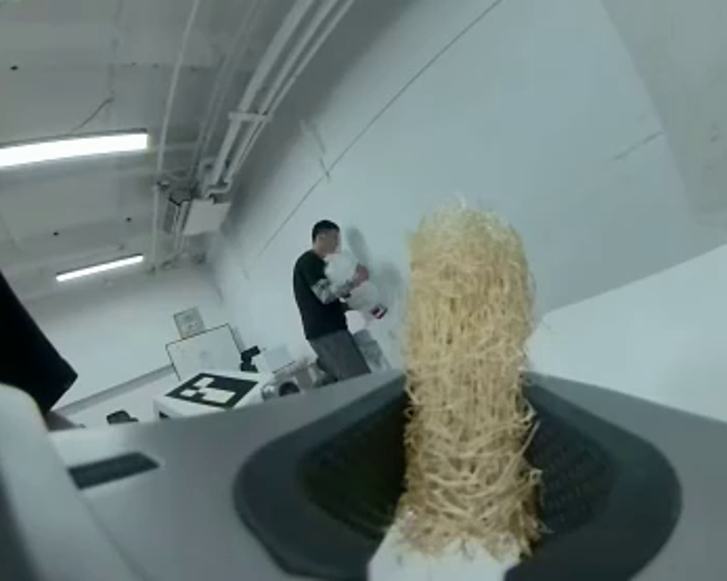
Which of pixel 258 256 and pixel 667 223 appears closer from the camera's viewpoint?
pixel 667 223

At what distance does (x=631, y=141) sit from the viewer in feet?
3.163

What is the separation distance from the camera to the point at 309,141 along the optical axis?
2691mm

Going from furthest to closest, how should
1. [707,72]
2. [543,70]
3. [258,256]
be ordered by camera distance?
[258,256], [543,70], [707,72]

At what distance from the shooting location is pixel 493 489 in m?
0.091

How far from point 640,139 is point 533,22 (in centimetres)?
82.9

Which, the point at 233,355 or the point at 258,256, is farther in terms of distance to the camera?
the point at 233,355

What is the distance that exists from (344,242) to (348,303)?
530 mm

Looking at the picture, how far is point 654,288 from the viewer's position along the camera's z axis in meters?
0.456

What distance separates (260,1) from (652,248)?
9.644 ft

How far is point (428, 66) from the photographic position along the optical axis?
1.596 metres

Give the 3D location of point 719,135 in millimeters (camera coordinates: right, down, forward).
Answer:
(111, -45, 50)

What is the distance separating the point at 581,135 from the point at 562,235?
0.536 m

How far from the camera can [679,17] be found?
0.138 feet

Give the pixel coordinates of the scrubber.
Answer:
(468, 384)

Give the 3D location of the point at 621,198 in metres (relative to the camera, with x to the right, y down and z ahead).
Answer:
(1.180, -0.395, 1.099)

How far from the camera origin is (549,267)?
59.46 inches

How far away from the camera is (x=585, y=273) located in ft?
4.502
